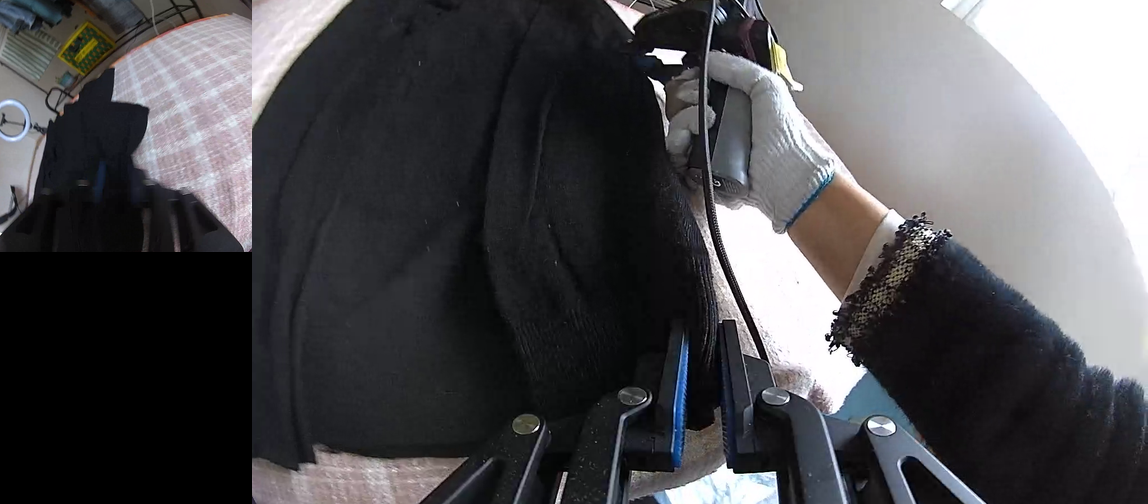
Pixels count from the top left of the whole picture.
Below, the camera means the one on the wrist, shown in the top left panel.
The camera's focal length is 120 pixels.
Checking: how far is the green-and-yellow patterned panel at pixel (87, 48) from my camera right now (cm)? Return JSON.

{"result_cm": 63.4}

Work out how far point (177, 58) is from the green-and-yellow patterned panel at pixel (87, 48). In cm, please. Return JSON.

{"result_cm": 71.3}

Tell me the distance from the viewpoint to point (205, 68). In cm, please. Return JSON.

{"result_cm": 11.1}

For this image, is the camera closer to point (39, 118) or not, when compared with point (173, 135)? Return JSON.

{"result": false}

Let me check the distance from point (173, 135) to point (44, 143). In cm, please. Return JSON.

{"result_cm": 54.4}

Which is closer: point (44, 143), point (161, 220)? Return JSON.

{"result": "point (161, 220)"}

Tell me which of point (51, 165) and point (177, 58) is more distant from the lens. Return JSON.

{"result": "point (51, 165)"}

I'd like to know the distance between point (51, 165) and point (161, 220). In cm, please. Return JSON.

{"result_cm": 28.6}

